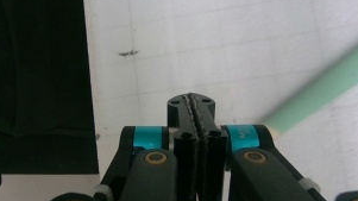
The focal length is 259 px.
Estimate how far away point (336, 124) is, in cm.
12.5
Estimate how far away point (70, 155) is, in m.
0.325
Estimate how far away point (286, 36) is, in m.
0.132
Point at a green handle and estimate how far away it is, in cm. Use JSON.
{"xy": [346, 73], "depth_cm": 12.2}
